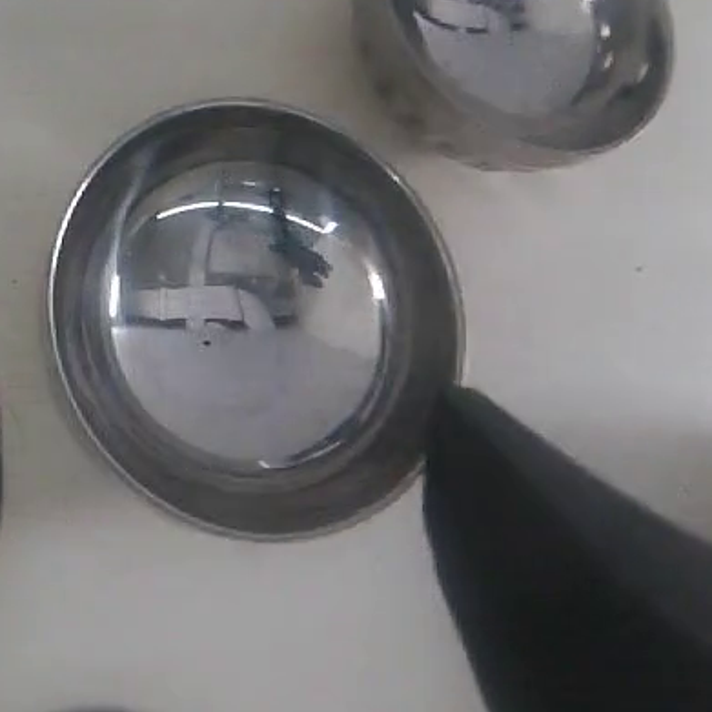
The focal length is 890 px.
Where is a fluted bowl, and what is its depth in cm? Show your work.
Location: (512, 13)
Edge pixels: (354, 12), (669, 12)
Apparent size = 669 - 354 = 315 px
Physical size ≈ 13.3 cm
Distance = focal length * physical size / apparent size = 890 * 13.3 / 315 = 37.6 cm
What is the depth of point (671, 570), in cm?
7.6
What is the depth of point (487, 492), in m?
0.101
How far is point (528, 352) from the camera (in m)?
0.377
